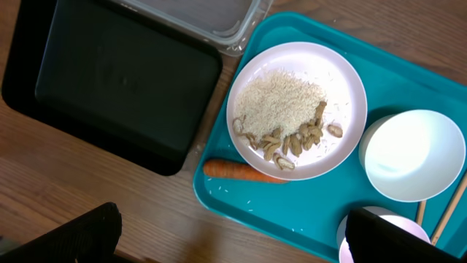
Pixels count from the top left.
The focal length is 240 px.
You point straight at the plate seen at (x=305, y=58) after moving 9.4 centimetres right and 2.2 centimetres up.
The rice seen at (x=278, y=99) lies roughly 25.3 centimetres from the fingertips.
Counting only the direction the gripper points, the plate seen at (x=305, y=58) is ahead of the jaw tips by 25.4 centimetres.
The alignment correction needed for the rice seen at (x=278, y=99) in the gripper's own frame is 6.0 centimetres right and 3.1 centimetres down.
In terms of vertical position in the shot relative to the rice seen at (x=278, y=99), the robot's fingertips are further down.
